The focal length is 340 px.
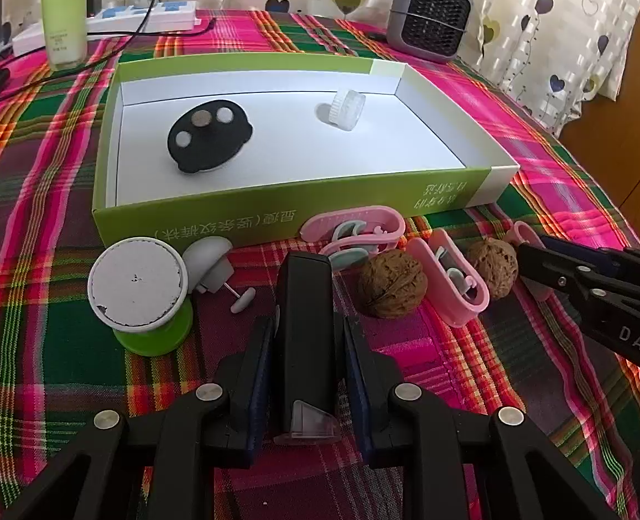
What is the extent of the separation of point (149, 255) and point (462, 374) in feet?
0.439

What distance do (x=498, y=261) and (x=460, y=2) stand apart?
1.383 feet

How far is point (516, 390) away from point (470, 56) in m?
0.690

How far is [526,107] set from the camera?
780 millimetres

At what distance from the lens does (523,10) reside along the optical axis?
49.9cm

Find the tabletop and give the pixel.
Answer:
(3, 318)

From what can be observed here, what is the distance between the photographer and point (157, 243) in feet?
0.342

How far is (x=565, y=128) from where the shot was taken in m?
0.802

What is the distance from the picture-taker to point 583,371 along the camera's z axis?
148 mm

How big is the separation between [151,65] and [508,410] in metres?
0.256

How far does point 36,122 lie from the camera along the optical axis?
0.170 metres

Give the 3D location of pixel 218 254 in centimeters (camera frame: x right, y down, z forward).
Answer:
(-3.7, -0.2, 11.9)

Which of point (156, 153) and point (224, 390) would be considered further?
point (156, 153)

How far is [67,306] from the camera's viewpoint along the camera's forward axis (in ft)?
0.365

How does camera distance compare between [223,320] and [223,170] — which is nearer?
[223,320]

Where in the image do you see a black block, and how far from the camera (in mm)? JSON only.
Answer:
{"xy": [304, 306], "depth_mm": 111}

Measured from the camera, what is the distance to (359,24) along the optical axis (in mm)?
474

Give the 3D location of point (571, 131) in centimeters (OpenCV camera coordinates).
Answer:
(79.0, -38.1, 79.2)

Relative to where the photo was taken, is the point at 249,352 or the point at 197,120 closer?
the point at 249,352
